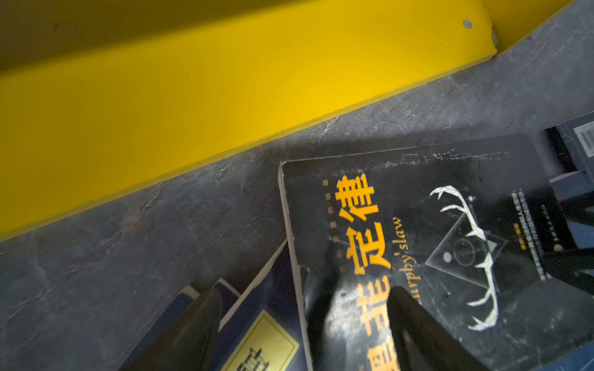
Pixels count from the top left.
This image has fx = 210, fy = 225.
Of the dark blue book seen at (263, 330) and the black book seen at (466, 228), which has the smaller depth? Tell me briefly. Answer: The dark blue book, by the look of it.
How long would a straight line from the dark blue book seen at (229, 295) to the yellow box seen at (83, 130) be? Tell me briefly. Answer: Estimated: 151 millimeters.
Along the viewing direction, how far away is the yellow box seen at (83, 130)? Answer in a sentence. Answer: It's roughly 149 millimeters from the lens.
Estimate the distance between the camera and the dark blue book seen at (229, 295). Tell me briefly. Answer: Around 136 millimeters.
